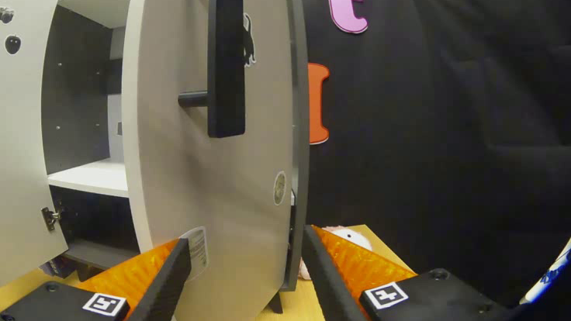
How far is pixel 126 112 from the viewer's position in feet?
0.375

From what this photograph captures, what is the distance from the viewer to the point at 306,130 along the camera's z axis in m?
0.352

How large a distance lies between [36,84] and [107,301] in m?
0.500

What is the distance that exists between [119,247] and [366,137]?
2.884 ft

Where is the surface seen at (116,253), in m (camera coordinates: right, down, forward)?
(-0.347, 0.248, 0.413)

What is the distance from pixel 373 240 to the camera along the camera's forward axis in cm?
85.0

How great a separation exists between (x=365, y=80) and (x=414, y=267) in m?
1.030

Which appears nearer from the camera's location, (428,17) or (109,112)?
(109,112)

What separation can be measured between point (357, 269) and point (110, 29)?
85.0 centimetres

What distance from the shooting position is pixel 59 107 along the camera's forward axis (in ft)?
1.167

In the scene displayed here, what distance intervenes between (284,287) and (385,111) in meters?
0.772

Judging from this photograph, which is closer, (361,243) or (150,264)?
(150,264)

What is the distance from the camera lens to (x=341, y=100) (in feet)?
2.827

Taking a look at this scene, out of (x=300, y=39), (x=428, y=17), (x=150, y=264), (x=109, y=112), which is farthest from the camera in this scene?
(x=428, y=17)

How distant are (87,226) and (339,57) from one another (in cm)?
101.1

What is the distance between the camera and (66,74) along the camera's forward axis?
35.9 cm

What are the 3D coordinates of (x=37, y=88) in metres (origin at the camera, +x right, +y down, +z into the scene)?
(-0.464, -0.140, 0.272)

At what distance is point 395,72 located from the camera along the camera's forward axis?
2.864 feet

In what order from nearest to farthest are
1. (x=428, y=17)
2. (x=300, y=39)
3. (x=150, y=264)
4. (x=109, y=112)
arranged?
(x=150, y=264), (x=300, y=39), (x=109, y=112), (x=428, y=17)

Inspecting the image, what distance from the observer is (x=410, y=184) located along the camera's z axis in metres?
0.969

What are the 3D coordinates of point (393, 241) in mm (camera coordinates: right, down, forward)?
(511, 429, 1021)

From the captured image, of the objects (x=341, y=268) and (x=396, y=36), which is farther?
(x=396, y=36)

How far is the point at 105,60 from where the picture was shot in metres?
0.520
